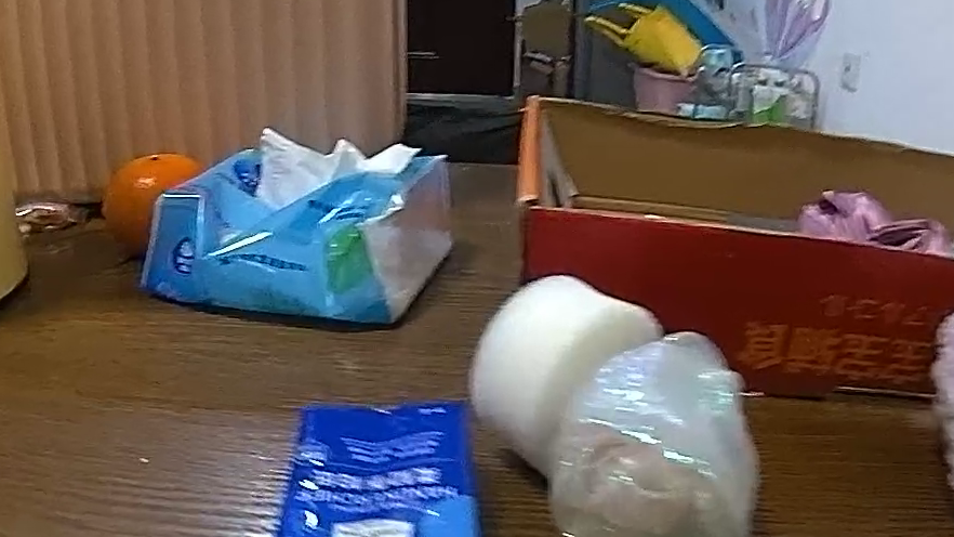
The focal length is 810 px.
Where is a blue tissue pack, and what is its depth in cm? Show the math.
Location: (381, 518)
Opposite edges: (277, 524), (479, 518)
Size in pixels = √((479 − 277)² + (524 − 518)²) = 202 px
True size ≈ 5.2 cm
Depth = focal length × true size / size in pixels = 810 × 5.2 / 202 = 20.9 cm
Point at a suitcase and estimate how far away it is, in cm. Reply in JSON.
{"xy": [197, 9], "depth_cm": 42.6}
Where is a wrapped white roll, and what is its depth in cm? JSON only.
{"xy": [608, 409], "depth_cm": 20.3}
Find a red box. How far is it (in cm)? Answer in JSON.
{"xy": [824, 301], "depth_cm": 27.4}
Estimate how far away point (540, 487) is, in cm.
25.7
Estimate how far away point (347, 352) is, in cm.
33.8
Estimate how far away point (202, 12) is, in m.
0.43
